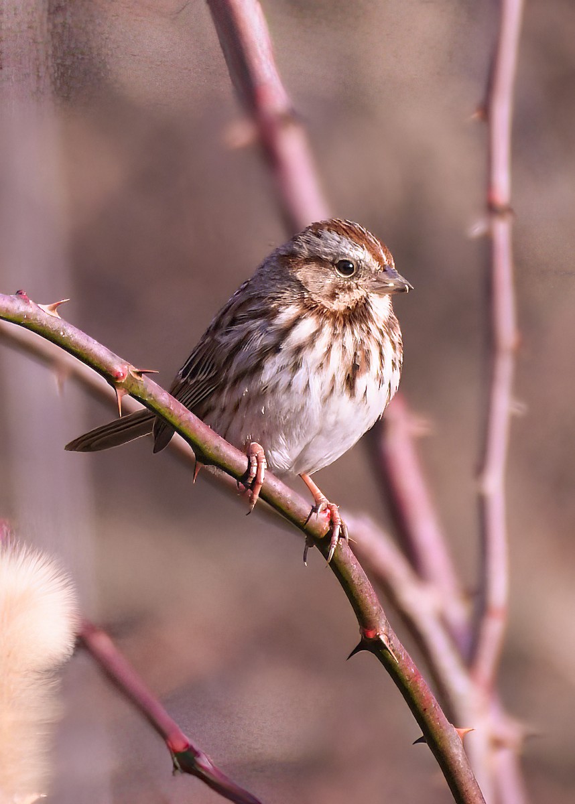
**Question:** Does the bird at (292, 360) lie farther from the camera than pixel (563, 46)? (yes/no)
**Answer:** No.

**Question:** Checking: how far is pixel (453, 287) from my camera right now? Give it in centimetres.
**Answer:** 57.7 cm.

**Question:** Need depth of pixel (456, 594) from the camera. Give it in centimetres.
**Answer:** 53.5 cm.

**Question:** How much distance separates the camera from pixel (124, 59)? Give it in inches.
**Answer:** 21.0 in.

